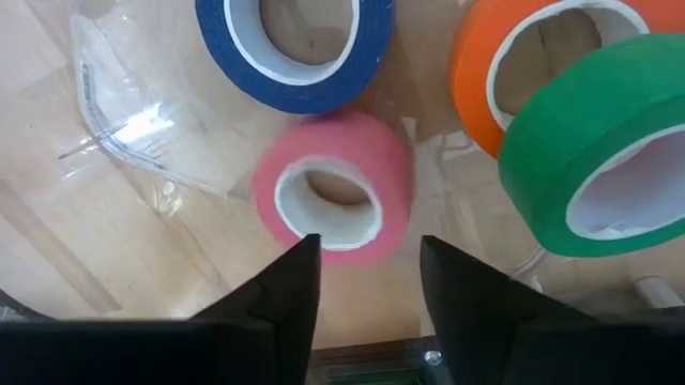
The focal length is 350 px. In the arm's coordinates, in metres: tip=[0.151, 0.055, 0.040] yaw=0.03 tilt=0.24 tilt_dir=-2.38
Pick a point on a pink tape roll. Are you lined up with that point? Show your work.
Pink tape roll: at (344, 144)
Where the gripper would land: (382, 201)
Error right in the picture ≈ -0.016 m
Error up in the picture ≈ 0.021 m
Picture right, in the arm's axes = (cos(yaw), sin(yaw)) = (cos(0.03), sin(0.03)) = (1.000, 0.030)
Picture up, in the arm's axes = (-sin(yaw), cos(yaw)) = (-0.030, 1.000)
Move = error right * picture right + error up * picture up = -0.016 * (1.000, 0.030) + 0.021 * (-0.030, 1.000) = (-0.017, 0.021) m
New position = tip + move = (0.151, 0.055) + (-0.017, 0.021) = (0.134, 0.076) m
Distance to move = sqrt((-0.017)^2 + 0.021^2) = 0.027 m
Lined up (within 0.02 m)? 0.027 >= 0.02, so no
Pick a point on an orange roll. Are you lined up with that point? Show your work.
Orange roll: at (626, 19)
Where the gripper would land: (382, 201)
Error right in the picture ≈ 0.060 m
Error up in the picture ≈ 0.065 m
Picture right, in the arm's axes = (cos(yaw), sin(yaw)) = (cos(0.03), sin(0.03)) = (1.000, 0.030)
Picture up, in the arm's axes = (-sin(yaw), cos(yaw)) = (-0.030, 1.000)
Move = error right * picture right + error up * picture up = 0.060 * (1.000, 0.030) + 0.065 * (-0.030, 1.000) = (0.058, 0.067) m
New position = tip + move = (0.151, 0.055) + (0.058, 0.067) = (0.209, 0.122) m
Distance to move = sqrt(0.058^2 + 0.067^2) = 0.089 m
Lined up (within 0.02 m)? 0.089 >= 0.02, so no
